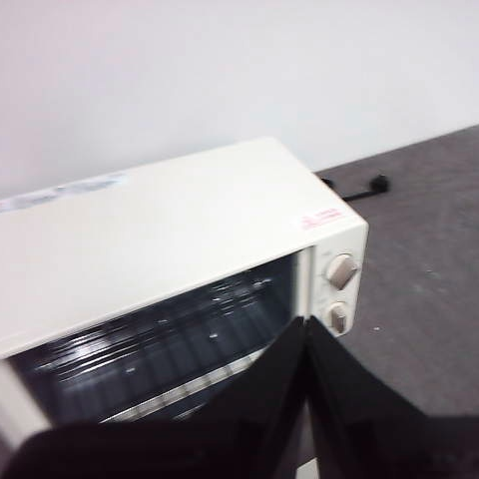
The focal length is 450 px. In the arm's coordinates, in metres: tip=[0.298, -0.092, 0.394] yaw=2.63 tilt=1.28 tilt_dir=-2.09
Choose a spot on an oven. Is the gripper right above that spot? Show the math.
Oven: pixel (158, 239)
Where the gripper would land: below the picture
Offset right in the picture ≈ -0.135 m
Offset up in the picture ≈ 0.255 m
Picture right, in the arm's axes = (cos(yaw), sin(yaw)) = (cos(2.63), sin(2.63)) = (-0.872, 0.490)
Picture up, in the arm's axes = (-sin(yaw), cos(yaw)) = (-0.490, -0.872)
Move = offset right × picture right + offset up × picture up = -0.135 × (-0.872, 0.490) + 0.255 × (-0.490, -0.872) = (-0.007, -0.289) m
New position = tip + move = (0.298, -0.092) + (-0.007, -0.289) = (0.291, -0.381) m
Length of the move = √((-0.007)² + (-0.289)²) = 0.289 m
Lined up (within 0.02 m)? 0.289 ≥ 0.02, so no
